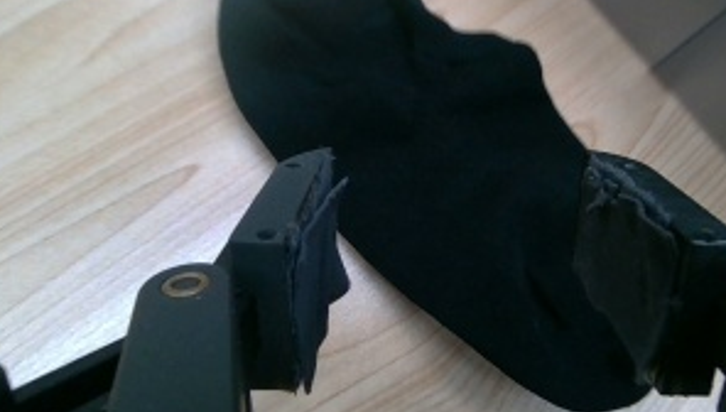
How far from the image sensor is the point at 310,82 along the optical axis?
0.165m

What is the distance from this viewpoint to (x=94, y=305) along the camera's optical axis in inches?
5.84

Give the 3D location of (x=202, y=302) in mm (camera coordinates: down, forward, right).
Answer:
(12, 70, -20)

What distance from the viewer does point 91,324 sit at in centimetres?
14.7

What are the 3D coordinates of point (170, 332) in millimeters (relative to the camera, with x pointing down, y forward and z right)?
(15, 65, -22)

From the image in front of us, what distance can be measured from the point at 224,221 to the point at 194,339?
9.7 centimetres

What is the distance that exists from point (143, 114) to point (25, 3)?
0.170 ft

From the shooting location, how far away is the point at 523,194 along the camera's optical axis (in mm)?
156

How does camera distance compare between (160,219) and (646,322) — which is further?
(160,219)

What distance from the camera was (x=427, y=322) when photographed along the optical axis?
6.13 inches

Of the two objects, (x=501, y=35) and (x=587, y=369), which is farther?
(x=501, y=35)

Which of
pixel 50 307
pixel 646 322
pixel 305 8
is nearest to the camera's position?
pixel 646 322

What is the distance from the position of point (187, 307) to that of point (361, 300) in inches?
3.57

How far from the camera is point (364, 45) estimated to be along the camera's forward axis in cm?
17.1

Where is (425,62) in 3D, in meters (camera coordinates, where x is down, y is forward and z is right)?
(-0.047, 0.170, 0.020)

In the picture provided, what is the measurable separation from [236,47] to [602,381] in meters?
0.146

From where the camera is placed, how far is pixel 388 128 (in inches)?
6.43

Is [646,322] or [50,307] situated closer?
[646,322]

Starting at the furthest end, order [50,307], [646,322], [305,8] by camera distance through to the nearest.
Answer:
[305,8] > [50,307] > [646,322]

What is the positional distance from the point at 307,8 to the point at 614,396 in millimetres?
149

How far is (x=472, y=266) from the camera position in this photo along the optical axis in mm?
151

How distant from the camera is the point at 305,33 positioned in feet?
0.555

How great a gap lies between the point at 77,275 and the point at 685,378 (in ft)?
0.475
